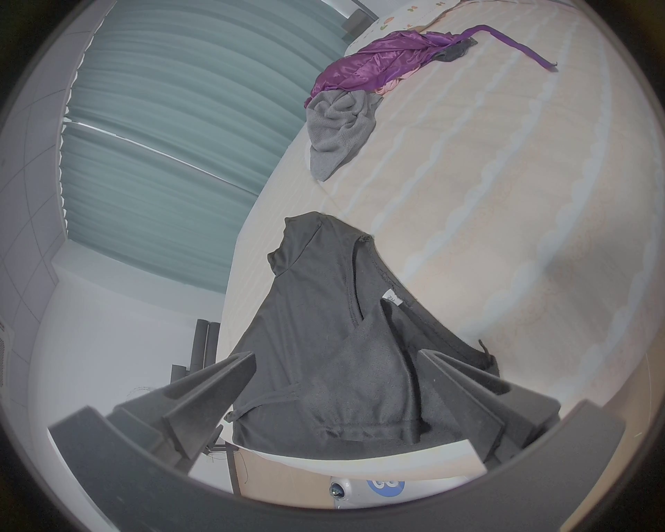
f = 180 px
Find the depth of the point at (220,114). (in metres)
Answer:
~0.997 m
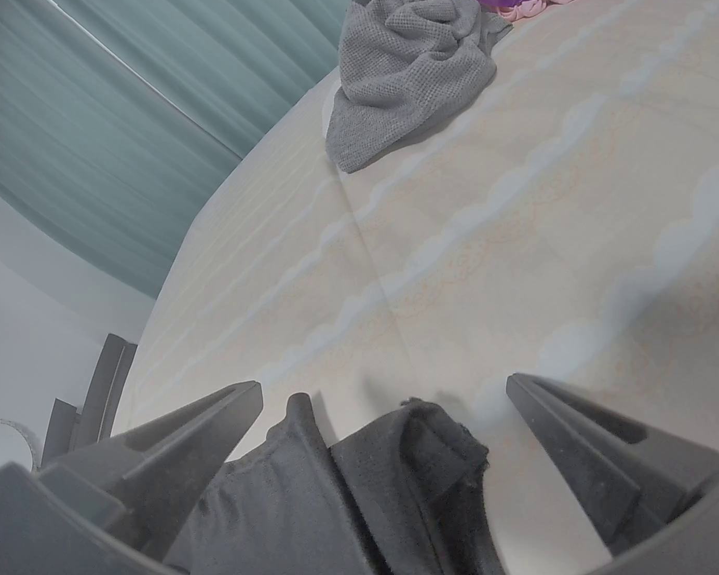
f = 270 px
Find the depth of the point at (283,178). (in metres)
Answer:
~0.406 m
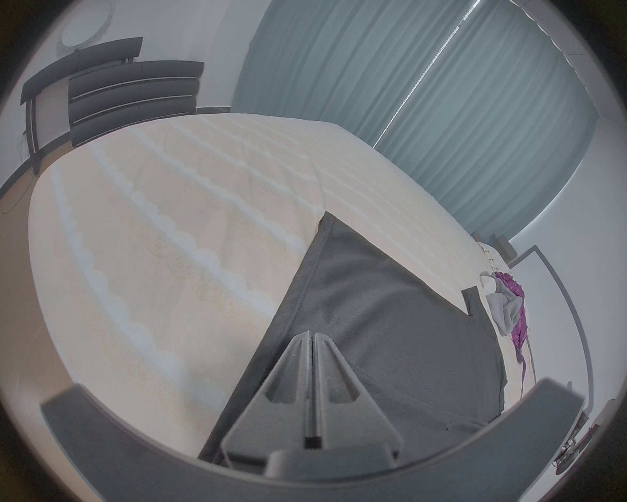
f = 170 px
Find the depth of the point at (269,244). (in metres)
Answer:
~0.168 m
